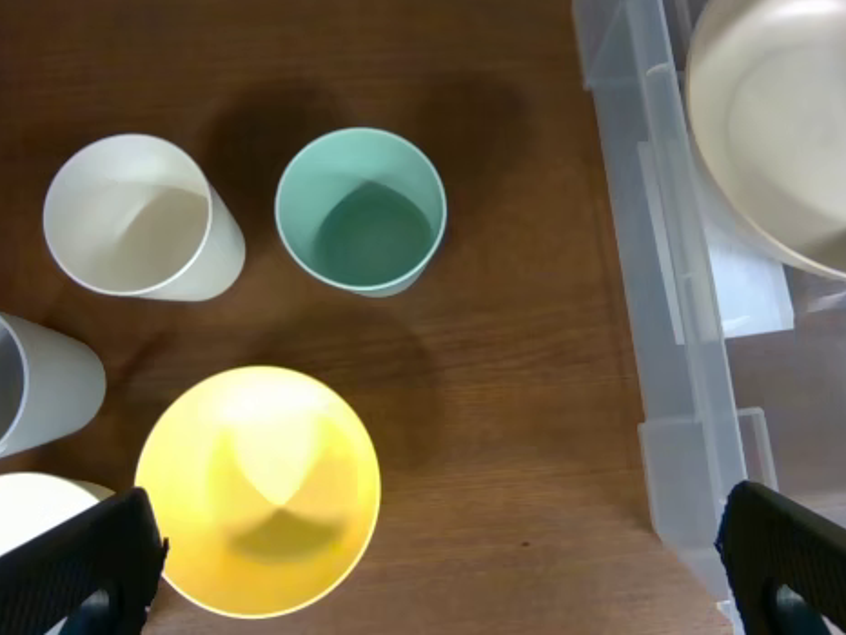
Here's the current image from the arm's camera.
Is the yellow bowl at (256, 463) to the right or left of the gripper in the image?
left
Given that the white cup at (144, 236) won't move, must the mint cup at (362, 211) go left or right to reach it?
left
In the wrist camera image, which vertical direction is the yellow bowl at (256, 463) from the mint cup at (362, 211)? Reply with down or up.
down
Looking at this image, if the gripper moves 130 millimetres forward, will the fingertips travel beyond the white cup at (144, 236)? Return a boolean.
false
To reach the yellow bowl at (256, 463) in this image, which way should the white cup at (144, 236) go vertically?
down
